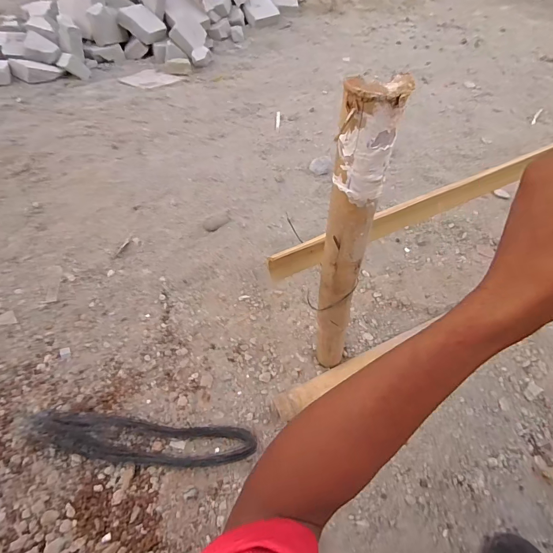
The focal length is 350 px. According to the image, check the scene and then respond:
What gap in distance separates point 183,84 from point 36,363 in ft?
5.243

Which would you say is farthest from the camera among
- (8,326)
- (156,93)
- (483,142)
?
(156,93)

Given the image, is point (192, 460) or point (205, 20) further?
point (205, 20)

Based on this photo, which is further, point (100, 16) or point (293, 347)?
point (100, 16)

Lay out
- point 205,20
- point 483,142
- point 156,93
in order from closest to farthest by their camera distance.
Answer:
point 483,142 → point 156,93 → point 205,20

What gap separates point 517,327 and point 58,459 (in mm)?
792

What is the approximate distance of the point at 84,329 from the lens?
0.848 metres

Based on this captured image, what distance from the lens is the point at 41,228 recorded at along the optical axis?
1097 mm

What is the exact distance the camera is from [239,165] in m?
1.208

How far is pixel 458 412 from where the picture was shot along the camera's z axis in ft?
2.242

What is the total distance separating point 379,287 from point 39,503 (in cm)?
82.0

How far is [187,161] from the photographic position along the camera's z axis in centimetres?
118.2

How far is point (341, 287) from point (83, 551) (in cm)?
61.2

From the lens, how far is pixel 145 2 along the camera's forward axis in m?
2.168

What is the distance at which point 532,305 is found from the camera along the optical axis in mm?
188

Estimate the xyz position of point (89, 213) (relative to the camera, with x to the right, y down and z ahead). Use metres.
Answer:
(-0.561, -0.190, 1.040)

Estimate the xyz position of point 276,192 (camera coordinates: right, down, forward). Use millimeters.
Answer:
(-1, -266, 1104)

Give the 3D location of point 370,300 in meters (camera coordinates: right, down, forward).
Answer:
(0.229, 0.059, 0.847)

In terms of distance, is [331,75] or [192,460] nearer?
[192,460]

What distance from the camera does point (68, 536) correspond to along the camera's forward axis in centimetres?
59.2

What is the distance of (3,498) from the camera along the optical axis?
2.077 ft

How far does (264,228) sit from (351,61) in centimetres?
156.1

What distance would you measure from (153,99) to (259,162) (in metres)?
0.879
